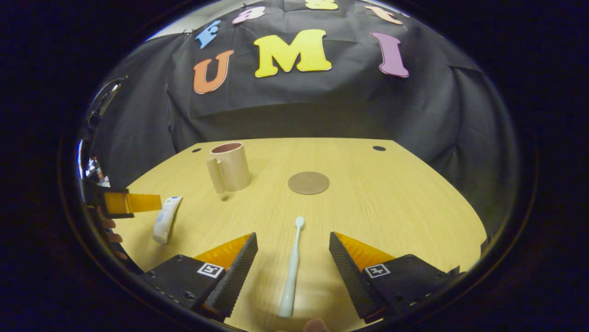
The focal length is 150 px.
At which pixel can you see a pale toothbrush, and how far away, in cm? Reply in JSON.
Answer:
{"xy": [291, 269], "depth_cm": 13.3}

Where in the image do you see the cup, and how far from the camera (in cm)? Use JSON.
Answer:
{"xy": [229, 167], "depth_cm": 27.6}

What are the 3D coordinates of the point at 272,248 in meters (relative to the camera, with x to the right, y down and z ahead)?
(-0.032, 0.119, 0.172)

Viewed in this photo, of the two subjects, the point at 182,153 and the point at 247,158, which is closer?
the point at 247,158

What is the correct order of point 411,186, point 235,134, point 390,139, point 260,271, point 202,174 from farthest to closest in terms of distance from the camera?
point 235,134 → point 390,139 → point 202,174 → point 411,186 → point 260,271

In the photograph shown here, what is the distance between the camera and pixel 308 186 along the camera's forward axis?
308 mm

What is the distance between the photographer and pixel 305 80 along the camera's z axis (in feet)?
1.69

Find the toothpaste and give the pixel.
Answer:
(165, 220)

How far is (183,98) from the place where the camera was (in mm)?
662

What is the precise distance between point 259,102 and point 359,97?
17.33 inches

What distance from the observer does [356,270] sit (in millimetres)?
70

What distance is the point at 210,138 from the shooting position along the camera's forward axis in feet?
2.48

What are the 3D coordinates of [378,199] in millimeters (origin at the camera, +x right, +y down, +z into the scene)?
(159, 64, 250)

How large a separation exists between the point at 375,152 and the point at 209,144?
2.726 feet

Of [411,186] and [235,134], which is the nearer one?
[411,186]

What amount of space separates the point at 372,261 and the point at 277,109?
670 millimetres

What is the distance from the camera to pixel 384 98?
1.546 ft

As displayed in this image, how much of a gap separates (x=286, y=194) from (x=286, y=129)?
45.5 cm

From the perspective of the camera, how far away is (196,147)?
719 mm

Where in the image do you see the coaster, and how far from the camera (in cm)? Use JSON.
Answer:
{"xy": [309, 182], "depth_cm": 32.7}

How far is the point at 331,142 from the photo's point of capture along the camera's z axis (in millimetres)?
588
